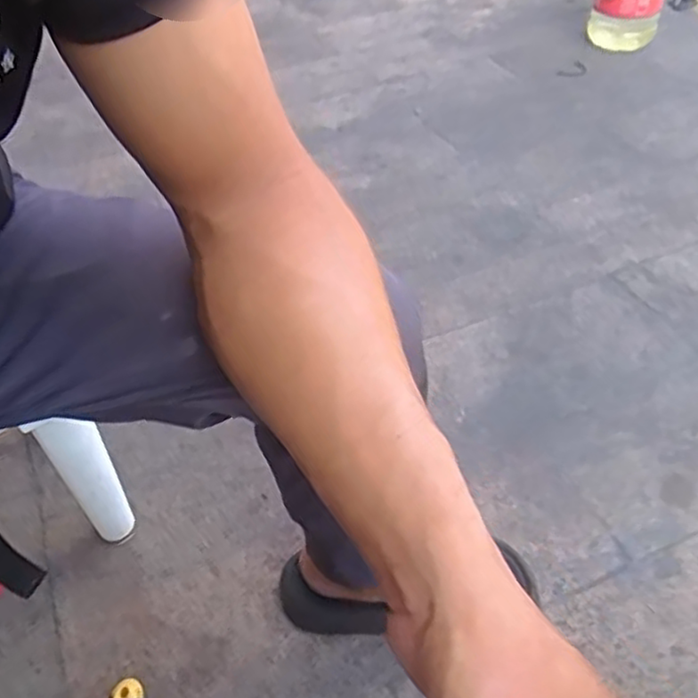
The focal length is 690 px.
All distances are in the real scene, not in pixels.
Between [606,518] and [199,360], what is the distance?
0.613 metres

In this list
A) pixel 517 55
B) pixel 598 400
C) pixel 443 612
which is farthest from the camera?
pixel 517 55

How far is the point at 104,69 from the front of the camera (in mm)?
264

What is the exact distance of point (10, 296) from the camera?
0.430 metres

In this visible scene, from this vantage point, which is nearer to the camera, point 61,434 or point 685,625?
point 61,434

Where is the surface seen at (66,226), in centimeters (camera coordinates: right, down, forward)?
(-18.3, -7.9, 43.7)

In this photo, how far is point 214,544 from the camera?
2.558 feet

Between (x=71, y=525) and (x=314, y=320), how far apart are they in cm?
62.7

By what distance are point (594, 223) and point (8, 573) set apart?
100.7 centimetres

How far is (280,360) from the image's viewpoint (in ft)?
1.005

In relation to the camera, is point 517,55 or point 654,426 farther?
point 517,55

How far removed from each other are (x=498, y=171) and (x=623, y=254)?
28.2cm

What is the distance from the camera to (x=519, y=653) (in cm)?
23.9

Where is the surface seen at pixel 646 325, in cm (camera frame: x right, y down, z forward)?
(43.1, -3.4, 101.9)

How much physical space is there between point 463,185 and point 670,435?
22.45 inches

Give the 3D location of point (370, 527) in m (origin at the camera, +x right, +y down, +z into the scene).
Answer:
(0.009, 0.073, 0.280)

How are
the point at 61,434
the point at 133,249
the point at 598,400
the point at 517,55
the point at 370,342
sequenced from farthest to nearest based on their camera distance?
the point at 517,55, the point at 598,400, the point at 61,434, the point at 133,249, the point at 370,342

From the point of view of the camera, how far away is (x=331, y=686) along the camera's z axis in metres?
0.669

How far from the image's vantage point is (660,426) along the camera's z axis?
2.957 ft

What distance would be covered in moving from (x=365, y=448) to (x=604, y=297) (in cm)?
85.4

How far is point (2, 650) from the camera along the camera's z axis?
69.4 cm

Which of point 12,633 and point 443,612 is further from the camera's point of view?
point 12,633

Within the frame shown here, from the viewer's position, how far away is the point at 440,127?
4.521ft
